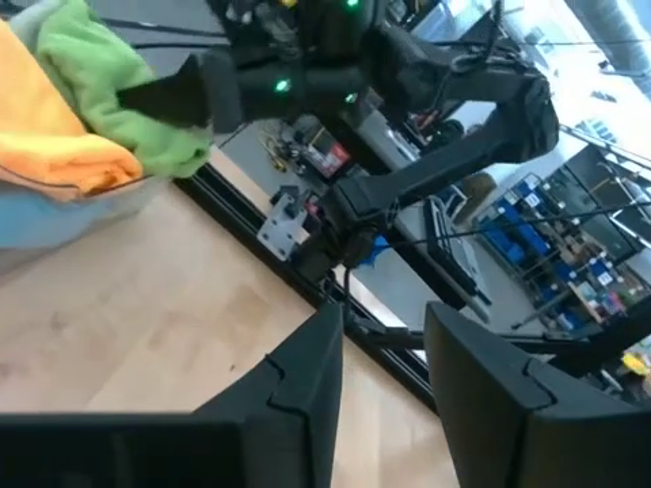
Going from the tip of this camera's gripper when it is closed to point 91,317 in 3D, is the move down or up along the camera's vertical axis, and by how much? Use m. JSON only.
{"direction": "down", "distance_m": 0.037}

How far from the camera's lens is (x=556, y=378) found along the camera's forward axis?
6.5cm

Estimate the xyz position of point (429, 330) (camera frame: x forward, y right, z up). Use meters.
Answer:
(0.099, 0.024, -0.020)

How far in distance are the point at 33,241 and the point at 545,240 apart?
5.10 metres

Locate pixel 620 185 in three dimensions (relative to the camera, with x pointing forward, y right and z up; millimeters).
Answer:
(4174, 2911, 580)

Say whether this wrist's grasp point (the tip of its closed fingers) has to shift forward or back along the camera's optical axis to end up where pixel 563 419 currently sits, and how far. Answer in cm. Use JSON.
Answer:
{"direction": "back", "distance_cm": 5.8}

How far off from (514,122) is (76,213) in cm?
47.7

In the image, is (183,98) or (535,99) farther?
(535,99)

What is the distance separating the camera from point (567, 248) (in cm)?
456.9

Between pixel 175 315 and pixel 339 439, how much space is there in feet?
0.70

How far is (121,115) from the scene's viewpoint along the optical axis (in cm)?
35.7

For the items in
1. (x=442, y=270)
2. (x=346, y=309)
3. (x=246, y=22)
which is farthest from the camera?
(x=442, y=270)

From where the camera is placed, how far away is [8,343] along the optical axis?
0.29m

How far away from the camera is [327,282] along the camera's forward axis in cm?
62.4

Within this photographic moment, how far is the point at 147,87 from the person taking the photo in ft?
1.20

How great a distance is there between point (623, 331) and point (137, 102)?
0.62 meters

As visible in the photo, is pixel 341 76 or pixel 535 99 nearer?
pixel 341 76

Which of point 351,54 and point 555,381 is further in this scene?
point 351,54

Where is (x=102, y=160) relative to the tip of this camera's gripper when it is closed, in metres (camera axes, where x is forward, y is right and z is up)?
(0.200, -0.168, 0.077)

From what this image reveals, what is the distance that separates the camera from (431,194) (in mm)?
577

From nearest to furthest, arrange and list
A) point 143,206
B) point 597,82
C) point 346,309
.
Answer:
1. point 143,206
2. point 346,309
3. point 597,82

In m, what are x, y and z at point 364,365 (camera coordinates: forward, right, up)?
(0.598, 0.054, -0.167)

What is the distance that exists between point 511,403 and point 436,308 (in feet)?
0.13

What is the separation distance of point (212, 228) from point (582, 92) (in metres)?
4.51

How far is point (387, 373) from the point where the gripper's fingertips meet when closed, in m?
0.55

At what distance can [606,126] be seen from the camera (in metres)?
4.04

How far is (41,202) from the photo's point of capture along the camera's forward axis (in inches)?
11.49
